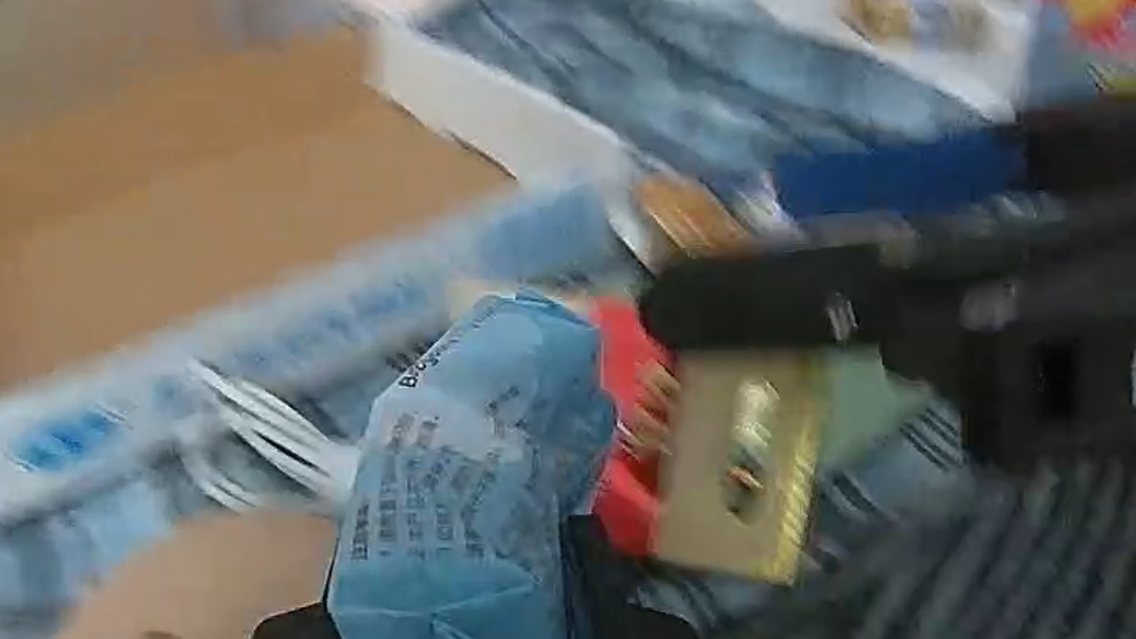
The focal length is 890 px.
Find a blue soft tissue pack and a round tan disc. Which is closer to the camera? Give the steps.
Blue soft tissue pack: pixel (492, 434), depth ≈ 11.1 cm
Round tan disc: pixel (165, 631), depth ≈ 16.5 cm
Compare the depths: 11.1 < 16.5
Closer: blue soft tissue pack
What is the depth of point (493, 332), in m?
0.130
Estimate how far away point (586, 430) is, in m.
0.133
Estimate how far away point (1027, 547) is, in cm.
16.5
